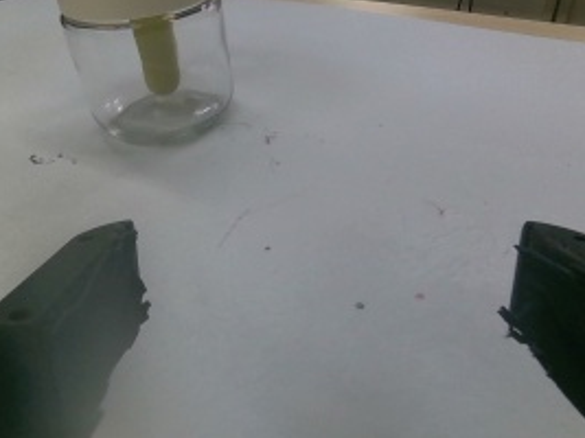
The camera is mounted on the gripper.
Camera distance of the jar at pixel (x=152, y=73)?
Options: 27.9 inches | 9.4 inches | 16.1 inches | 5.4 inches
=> 9.4 inches
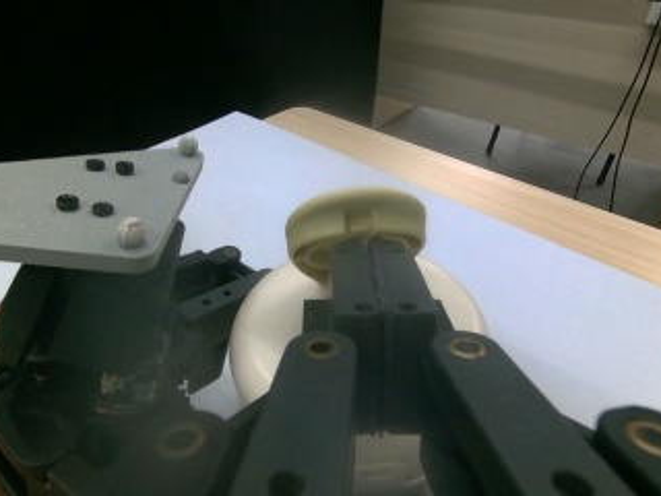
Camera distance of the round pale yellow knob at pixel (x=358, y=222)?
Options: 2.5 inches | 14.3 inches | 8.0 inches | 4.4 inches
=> 4.4 inches
